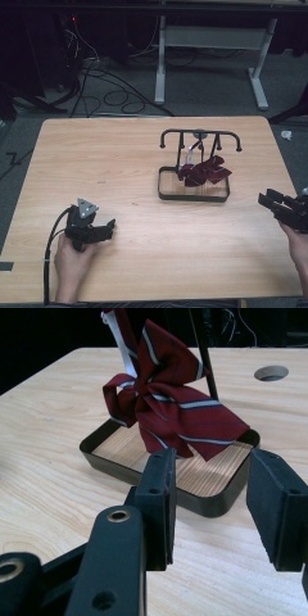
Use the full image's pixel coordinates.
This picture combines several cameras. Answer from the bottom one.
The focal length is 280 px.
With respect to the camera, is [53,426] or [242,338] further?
[242,338]

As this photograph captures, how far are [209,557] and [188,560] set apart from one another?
1.8 centimetres

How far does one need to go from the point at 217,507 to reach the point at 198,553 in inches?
1.64

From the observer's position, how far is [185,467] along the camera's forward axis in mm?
293

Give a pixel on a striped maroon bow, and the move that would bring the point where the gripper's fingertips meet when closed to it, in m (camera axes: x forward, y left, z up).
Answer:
(171,410), offset (0.139, 0.007, 0.053)

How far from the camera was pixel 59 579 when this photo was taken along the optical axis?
0.068m

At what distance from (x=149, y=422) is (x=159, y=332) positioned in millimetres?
100

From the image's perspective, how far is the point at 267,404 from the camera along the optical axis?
34.3 centimetres

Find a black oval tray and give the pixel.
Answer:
[110, 457]

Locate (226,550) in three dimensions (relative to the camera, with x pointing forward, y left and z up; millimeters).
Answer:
(222, -59, -72)

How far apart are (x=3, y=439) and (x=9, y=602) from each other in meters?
0.496

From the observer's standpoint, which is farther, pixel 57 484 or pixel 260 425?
pixel 57 484

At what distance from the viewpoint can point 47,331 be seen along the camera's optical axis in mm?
1100

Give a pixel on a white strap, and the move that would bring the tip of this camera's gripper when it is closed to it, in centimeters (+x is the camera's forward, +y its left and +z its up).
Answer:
[121,343], offset (13.2, 5.0, 10.8)

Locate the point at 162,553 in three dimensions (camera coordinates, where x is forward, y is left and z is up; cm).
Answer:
(7.9, -0.3, -2.6)

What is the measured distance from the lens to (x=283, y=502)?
72 millimetres

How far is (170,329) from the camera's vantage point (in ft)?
5.021

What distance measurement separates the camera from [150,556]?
3.15 inches

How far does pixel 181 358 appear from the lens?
8.27 inches

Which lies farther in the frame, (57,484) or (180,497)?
(57,484)
